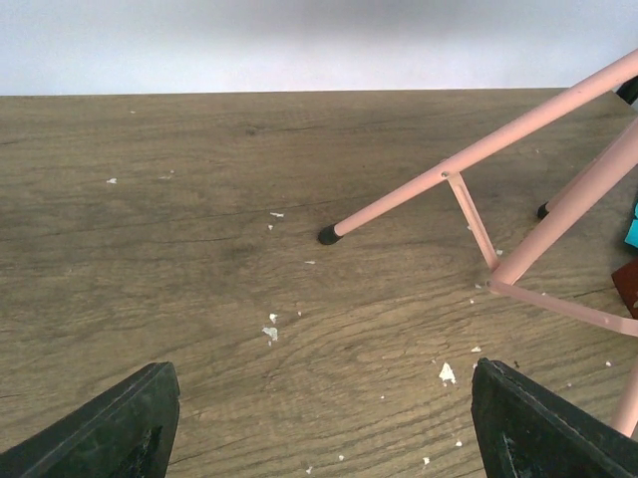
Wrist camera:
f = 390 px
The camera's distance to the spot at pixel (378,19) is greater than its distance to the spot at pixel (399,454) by 9 inches.
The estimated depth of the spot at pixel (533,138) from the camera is 24 inches.
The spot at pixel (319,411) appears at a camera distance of 12 inches.
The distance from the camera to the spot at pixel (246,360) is 13 inches.
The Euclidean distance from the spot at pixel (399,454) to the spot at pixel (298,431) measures 3 inches.
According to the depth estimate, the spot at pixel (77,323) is 13 inches from the camera.
